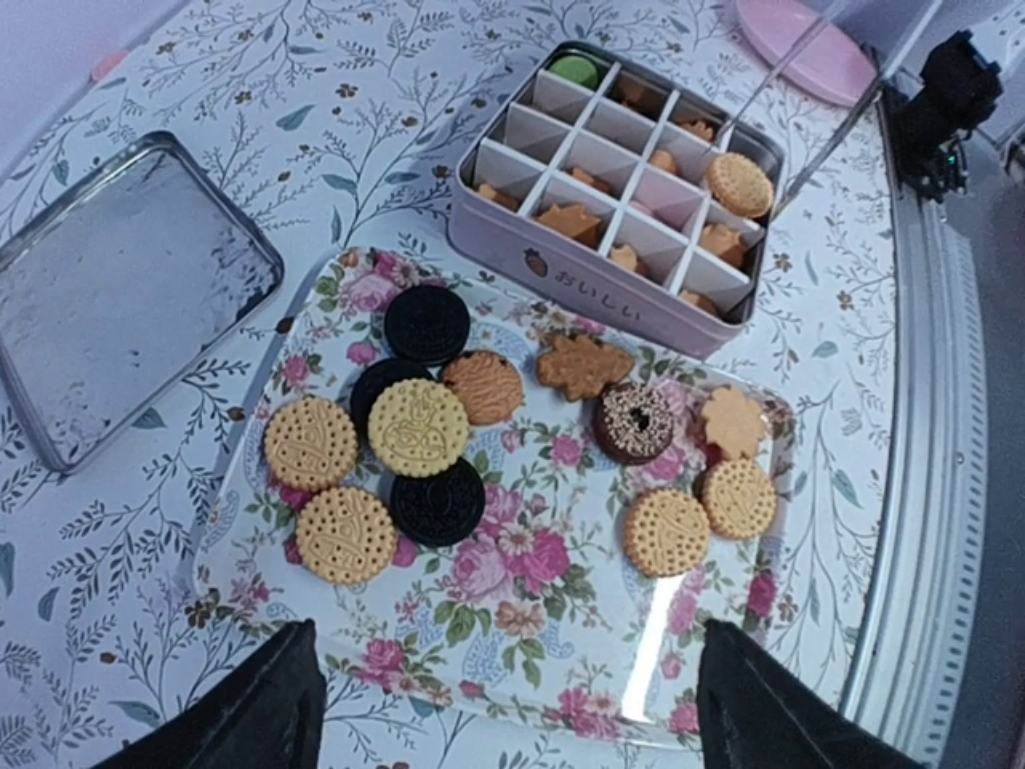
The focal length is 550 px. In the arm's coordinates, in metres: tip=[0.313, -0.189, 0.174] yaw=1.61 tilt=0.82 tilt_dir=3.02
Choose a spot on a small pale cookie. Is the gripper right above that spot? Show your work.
Small pale cookie: at (346, 537)
Going straight down, the gripper lands at: (453, 604)
Offset right in the image ≈ -0.051 m
Offset up in the image ≈ 0.030 m
Image right, in the arm's axes = (cos(yaw), sin(yaw)) = (cos(1.61), sin(1.61)) = (-0.039, 0.999)
Image up, in the arm's axes = (-sin(yaw), cos(yaw)) = (-0.999, -0.039)
Move = offset right · image right + offset up · image up = -0.051 · (-0.039, 0.999) + 0.030 · (-0.999, -0.039) = (-0.028, -0.052) m
Target = tip + move = (0.313, -0.189) + (-0.028, -0.052) = (0.285, -0.241) m
Distance to move = √((-0.028)² + (-0.052)²) = 0.059 m
Lined up (within 0.02 m)? 0.059 ≥ 0.02, so no
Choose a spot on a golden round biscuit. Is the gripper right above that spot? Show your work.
Golden round biscuit: at (311, 444)
Going straight down, the gripper lands at: (453, 604)
Offset right in the image ≈ -0.071 m
Offset up in the image ≈ 0.074 m
Image right, in the arm's axes = (cos(yaw), sin(yaw)) = (cos(1.61), sin(1.61)) = (-0.039, 0.999)
Image up, in the arm's axes = (-sin(yaw), cos(yaw)) = (-0.999, -0.039)
Move = offset right · image right + offset up · image up = -0.071 · (-0.039, 0.999) + 0.074 · (-0.999, -0.039) = (-0.071, -0.074) m
Target = tip + move = (0.313, -0.189) + (-0.071, -0.074) = (0.242, -0.263) m
Distance to move = √((-0.071)² + (-0.074)²) = 0.103 m
Lined up (within 0.02 m)? 0.103 ≥ 0.02, so no
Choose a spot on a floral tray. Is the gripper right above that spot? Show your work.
Floral tray: at (529, 624)
Going straight down, the gripper lands at: (453, 604)
Offset right in the image ≈ 0.038 m
Offset up in the image ≈ -0.010 m
Image right, in the arm's axes = (cos(yaw), sin(yaw)) = (cos(1.61), sin(1.61)) = (-0.039, 0.999)
Image up, in the arm's axes = (-sin(yaw), cos(yaw)) = (-0.999, -0.039)
Move = offset right · image right + offset up · image up = 0.038 · (-0.039, 0.999) + (-0.010) · (-0.999, -0.039) = (0.009, 0.038) m
Target = tip + move = (0.313, -0.189) + (0.009, 0.038) = (0.322, -0.151) m
Distance to move = √(0.009² + 0.038²) = 0.039 m
Lined up (within 0.02 m)? 0.039 ≥ 0.02, so no
